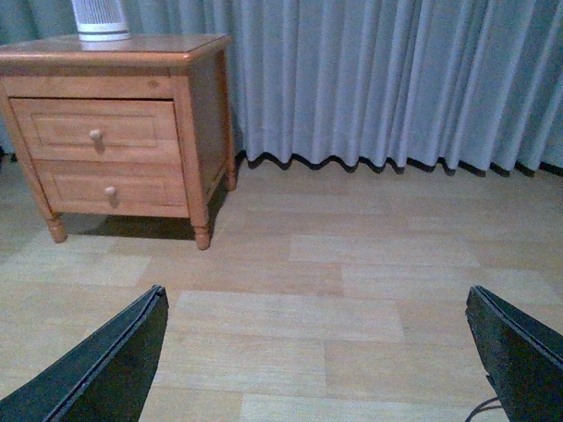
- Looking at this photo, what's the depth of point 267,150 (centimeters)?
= 122.2
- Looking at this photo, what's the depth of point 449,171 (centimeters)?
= 127.9
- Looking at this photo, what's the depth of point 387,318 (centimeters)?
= 79.8
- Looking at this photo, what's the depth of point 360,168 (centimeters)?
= 144.4
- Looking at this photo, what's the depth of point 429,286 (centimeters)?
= 88.6
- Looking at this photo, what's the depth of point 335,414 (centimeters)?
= 60.7
